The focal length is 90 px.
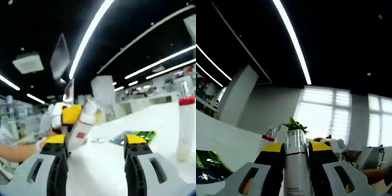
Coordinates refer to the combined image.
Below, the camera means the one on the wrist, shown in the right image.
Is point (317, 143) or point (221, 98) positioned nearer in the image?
point (317, 143)

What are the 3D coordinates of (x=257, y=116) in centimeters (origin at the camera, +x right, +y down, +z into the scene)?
(-139.8, 68.0, 305.1)

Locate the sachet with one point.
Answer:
(198,167)

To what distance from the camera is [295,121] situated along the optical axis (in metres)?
1.096

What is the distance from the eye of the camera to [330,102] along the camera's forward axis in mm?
2522

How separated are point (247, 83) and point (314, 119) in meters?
2.489

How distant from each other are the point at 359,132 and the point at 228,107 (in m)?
3.821

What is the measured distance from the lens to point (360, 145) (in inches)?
60.30

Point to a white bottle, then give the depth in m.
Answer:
[295,172], 0.066 m

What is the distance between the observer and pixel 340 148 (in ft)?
0.667

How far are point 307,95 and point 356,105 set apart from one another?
65.88 inches

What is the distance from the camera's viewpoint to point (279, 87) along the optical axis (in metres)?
3.450

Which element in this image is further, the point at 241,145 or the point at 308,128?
the point at 308,128

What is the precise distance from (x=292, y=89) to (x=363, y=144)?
298.6cm

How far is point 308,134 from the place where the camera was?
2252 mm

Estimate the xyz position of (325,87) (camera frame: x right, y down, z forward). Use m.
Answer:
(1.109, -0.384, 2.851)

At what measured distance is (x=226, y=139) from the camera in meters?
0.320

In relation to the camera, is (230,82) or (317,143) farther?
(230,82)

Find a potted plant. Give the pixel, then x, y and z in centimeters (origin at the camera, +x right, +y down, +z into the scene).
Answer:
(292,123), at (-1.8, 31.8, 103.1)

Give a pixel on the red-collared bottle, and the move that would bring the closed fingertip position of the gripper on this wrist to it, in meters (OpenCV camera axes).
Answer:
(268, 139), offset (-0.078, 0.074, 0.123)

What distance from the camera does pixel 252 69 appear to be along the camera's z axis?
281.7 cm
